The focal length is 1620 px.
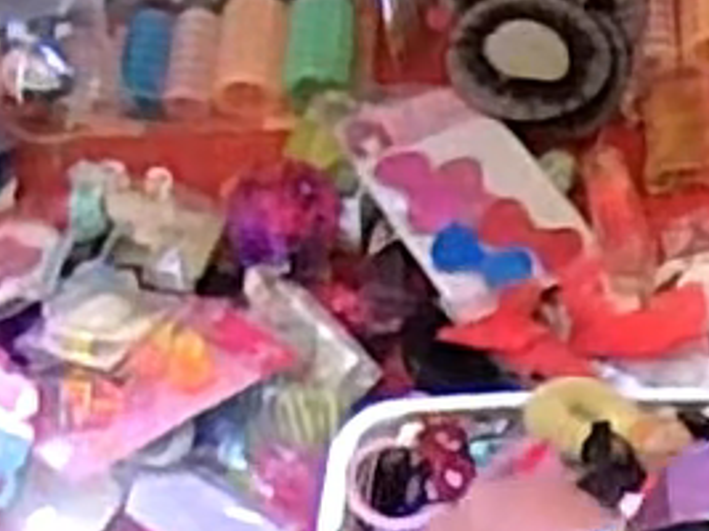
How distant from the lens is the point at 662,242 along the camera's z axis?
0.88 metres

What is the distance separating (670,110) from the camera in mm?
926

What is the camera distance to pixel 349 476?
2.311ft

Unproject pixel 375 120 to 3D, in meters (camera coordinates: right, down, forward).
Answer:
(0.012, -0.081, 0.901)

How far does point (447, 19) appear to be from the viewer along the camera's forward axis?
0.97m

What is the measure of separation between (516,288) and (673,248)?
4.10 inches

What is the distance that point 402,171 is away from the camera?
883 millimetres

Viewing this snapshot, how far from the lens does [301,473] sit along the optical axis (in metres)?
0.78

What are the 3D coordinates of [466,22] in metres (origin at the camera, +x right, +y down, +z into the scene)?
(0.066, -0.144, 0.956)

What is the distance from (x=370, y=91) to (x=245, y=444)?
0.24 metres

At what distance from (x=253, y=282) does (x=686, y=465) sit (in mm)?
402

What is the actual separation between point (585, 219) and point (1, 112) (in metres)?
0.36

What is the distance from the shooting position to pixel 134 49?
3.233ft

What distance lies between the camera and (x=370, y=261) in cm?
86.4

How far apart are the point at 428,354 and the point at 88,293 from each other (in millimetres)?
175

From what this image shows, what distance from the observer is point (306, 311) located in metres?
0.83

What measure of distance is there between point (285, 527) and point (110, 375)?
0.361 ft

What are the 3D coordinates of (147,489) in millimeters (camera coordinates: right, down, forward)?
(-94, 102, 743)
